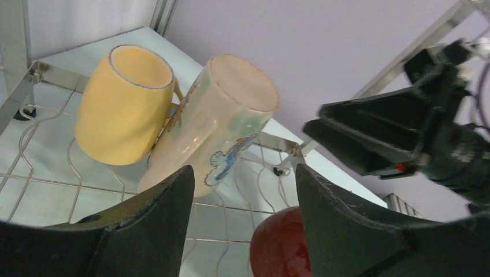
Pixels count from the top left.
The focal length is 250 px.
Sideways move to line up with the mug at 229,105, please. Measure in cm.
Probably 1.2 cm left.

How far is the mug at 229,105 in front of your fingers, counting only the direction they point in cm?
Close to 6.6 cm.

